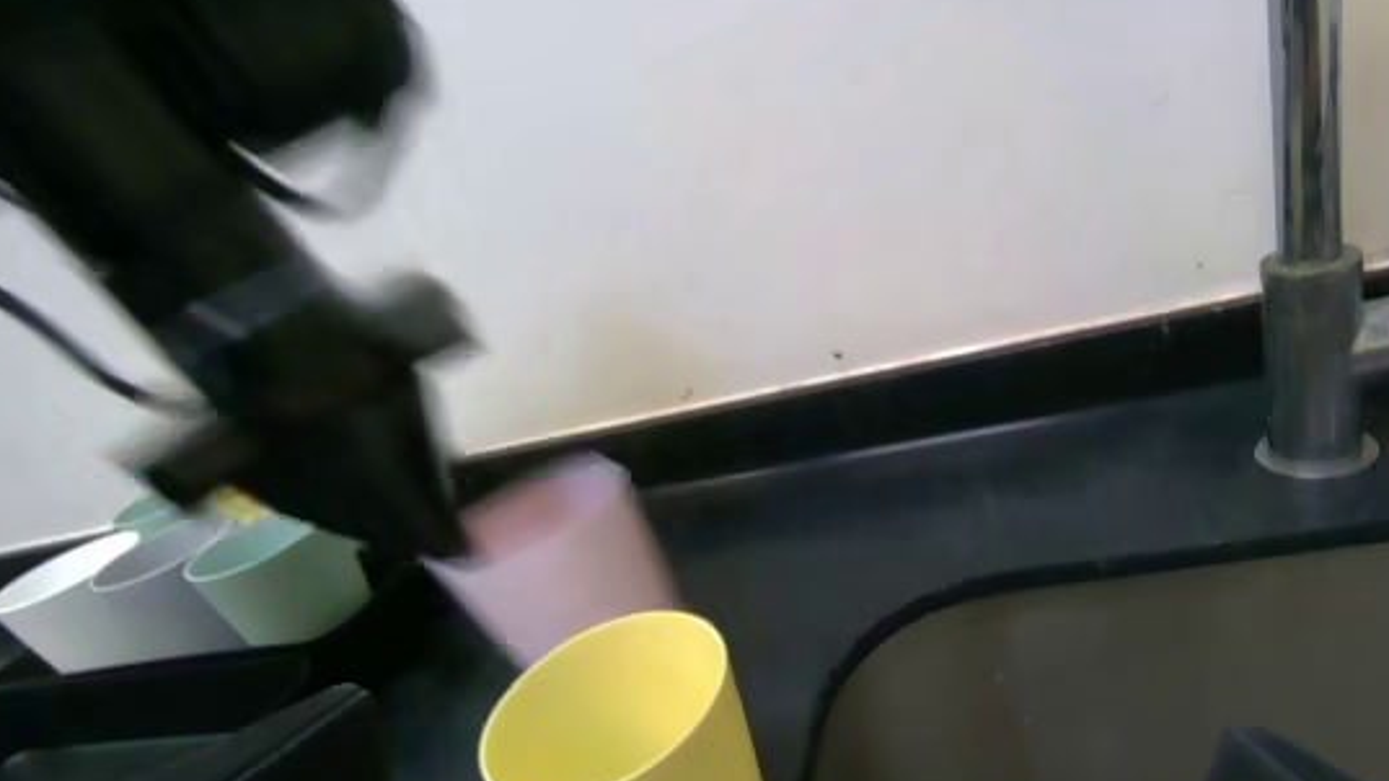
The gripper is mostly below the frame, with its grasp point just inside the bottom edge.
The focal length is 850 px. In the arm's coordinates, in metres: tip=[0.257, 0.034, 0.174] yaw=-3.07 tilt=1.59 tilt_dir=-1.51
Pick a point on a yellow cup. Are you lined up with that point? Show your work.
Yellow cup: pixel (575, 740)
Where the gripper would land if lowered straight down: below the picture
Gap right in the picture ≈ -0.109 m
Gap up in the picture ≈ 0.129 m
Picture right, in the arm's axes = (cos(yaw), sin(yaw)) = (cos(-3.07), sin(-3.07)) = (-0.997, -0.072)
Picture up, in the arm's axes = (-sin(yaw), cos(yaw)) = (0.072, -0.997)
Move = gap right * picture right + gap up * picture up = -0.109 * (-0.997, -0.072) + 0.129 * (0.072, -0.997) = (0.118, -0.121) m
Goal = tip + move = (0.257, 0.034) + (0.118, -0.121) = (0.375, -0.087) m
Distance to move = sqrt(0.118^2 + (-0.121)^2) = 0.169 m
Lined up (within 0.02 m)? 0.169 >= 0.02, so no
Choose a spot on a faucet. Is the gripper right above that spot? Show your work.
Faucet: pixel (1341, 340)
Where the gripper would land if lowered straight down: below the picture
Gap right in the picture ≈ 0.203 m
Gap up in the picture ≈ 0.272 m
Picture right, in the arm's axes = (cos(yaw), sin(yaw)) = (cos(-3.07), sin(-3.07)) = (-0.997, -0.072)
Picture up, in the arm's axes = (-sin(yaw), cos(yaw)) = (0.072, -0.997)
Move = gap right * picture right + gap up * picture up = 0.203 * (-0.997, -0.072) + 0.272 * (0.072, -0.997) = (-0.183, -0.286) m
Goal = tip + move = (0.257, 0.034) + (-0.183, -0.286) = (0.074, -0.252) m
Distance to move = sqrt((-0.183)^2 + (-0.286)^2) = 0.340 m
Lined up (within 0.02 m)? 0.340 >= 0.02, so no
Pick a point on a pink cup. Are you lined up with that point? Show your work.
Pink cup: pixel (565, 572)
Where the gripper would land if lowered straight down: below the picture
Gap right in the picture ≈ -0.119 m
Gap up in the picture ≈ 0.192 m
Picture right, in the arm's axes = (cos(yaw), sin(yaw)) = (cos(-3.07), sin(-3.07)) = (-0.997, -0.072)
Picture up, in the arm's axes = (-sin(yaw), cos(yaw)) = (0.072, -0.997)
Move = gap right * picture right + gap up * picture up = -0.119 * (-0.997, -0.072) + 0.192 * (0.072, -0.997) = (0.132, -0.183) m
Goal = tip + move = (0.257, 0.034) + (0.132, -0.183) = (0.389, -0.149) m
Distance to move = sqrt(0.132^2 + (-0.183)^2) = 0.226 m
Lined up (within 0.02 m)? 0.226 >= 0.02, so no
